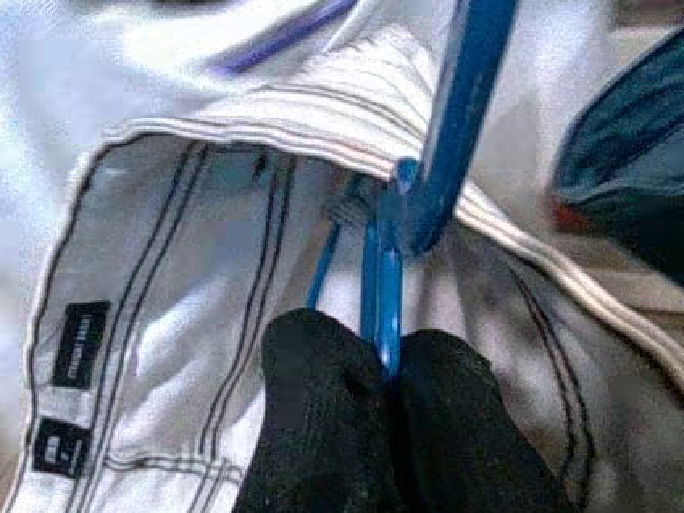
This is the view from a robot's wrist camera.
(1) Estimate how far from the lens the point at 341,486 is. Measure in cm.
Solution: 6.0 cm.
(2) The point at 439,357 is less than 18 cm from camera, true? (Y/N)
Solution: Y.
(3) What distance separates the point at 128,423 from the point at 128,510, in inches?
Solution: 0.9 in.
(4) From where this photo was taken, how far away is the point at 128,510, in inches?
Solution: 6.5 in.
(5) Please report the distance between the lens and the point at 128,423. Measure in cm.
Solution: 16.3 cm.
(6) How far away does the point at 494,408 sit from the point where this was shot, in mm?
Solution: 74 mm.
